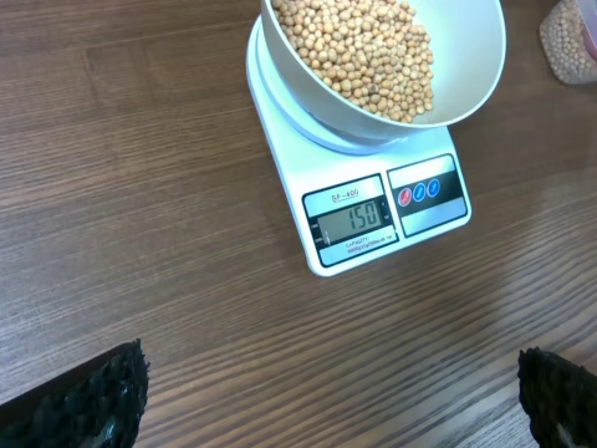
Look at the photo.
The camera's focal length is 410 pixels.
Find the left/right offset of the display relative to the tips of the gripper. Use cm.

1.0cm right

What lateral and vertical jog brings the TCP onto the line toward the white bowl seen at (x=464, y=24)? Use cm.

8.9cm right, 7.5cm up

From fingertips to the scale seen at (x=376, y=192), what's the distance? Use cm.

22.4cm

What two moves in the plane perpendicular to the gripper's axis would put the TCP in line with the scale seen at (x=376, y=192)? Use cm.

2.5cm right, 4.2cm down

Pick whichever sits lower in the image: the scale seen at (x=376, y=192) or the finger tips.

the finger tips

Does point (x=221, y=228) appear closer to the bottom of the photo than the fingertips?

no

